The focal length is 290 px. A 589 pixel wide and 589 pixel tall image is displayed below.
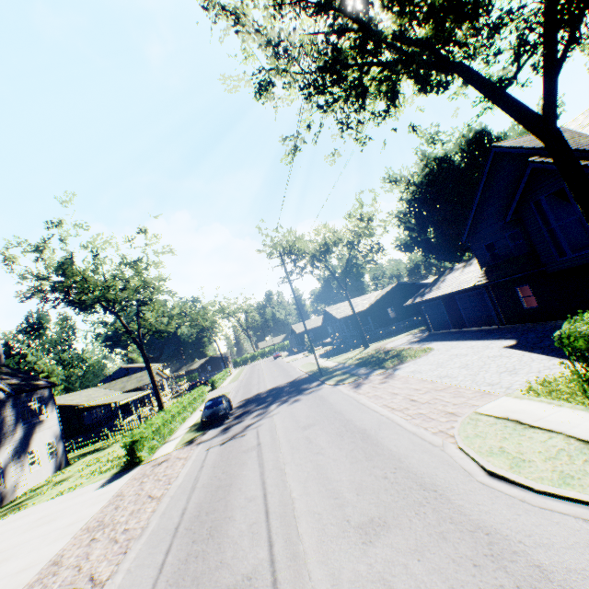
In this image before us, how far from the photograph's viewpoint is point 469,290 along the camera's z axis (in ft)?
78.5

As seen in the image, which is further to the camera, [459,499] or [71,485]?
[71,485]

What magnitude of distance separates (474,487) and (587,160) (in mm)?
15515

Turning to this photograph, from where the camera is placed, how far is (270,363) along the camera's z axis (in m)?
66.6

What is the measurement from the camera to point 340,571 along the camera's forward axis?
17.6ft

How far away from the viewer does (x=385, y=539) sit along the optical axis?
225 inches

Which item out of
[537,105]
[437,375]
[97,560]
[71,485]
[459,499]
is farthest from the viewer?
[537,105]

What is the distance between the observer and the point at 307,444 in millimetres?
11711

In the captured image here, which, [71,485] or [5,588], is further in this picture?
[71,485]

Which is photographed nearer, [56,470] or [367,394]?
[367,394]

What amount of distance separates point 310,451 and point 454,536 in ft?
20.8

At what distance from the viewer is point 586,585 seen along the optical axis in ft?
12.6

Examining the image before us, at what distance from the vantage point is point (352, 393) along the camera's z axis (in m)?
17.0

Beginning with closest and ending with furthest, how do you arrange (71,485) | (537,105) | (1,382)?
(71,485) < (1,382) < (537,105)

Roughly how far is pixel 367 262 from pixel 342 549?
3161 centimetres

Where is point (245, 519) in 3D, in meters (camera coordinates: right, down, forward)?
(-1.34, 6.11, 8.00)

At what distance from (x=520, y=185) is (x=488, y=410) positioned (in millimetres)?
13101

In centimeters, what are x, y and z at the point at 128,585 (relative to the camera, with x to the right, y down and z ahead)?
(-390, 683, 691)

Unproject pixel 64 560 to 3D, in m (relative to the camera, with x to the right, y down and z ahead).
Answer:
(-7.09, 8.20, 9.09)

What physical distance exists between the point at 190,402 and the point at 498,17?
34907 mm

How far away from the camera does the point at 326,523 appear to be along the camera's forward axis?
6.77 m

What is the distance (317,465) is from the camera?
973cm

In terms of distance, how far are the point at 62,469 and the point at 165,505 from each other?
68.4 feet
